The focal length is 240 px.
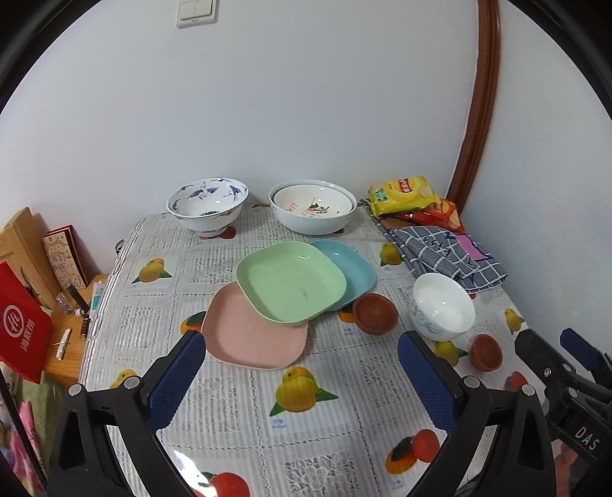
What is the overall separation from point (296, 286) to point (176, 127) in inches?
18.01

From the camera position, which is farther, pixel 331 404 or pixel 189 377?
pixel 331 404

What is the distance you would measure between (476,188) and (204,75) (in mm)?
846

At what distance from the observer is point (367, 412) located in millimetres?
249

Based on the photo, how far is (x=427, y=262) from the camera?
0.41 meters

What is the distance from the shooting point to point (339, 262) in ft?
1.45

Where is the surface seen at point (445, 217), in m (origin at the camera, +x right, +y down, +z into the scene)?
(0.379, -0.129, 0.531)

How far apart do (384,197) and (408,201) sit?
0.06m

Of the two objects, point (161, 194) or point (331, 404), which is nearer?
point (331, 404)

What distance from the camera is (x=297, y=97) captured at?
0.44 meters

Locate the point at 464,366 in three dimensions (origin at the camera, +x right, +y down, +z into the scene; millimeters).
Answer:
(266, 164, 292)

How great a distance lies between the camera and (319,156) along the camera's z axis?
1.809 ft

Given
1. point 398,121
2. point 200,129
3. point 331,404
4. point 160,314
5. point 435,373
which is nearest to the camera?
point 435,373

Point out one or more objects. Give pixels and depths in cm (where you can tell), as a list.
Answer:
- checked cloth (448, 254)
- blue plate (352, 268): 42.6 cm
- large white bowl (312, 212)
- red box (21, 329)
- side shelf (73, 344)
- blue-patterned bowl (207, 205): 52.3 cm

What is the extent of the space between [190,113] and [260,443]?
24.43 inches

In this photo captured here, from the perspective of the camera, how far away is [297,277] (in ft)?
1.20

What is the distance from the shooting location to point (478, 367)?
275 mm

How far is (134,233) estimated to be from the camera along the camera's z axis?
47.1 cm
